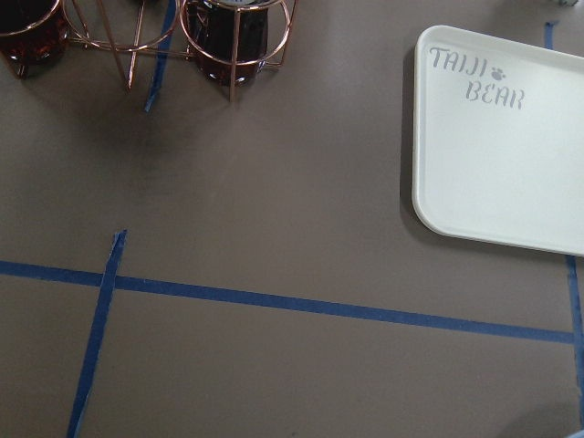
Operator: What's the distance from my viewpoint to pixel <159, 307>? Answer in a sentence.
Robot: It's 32.3 cm away.
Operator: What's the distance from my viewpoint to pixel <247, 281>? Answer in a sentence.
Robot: It's 33.9 cm away.
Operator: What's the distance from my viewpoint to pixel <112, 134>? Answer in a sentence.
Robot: It's 35.5 cm away.
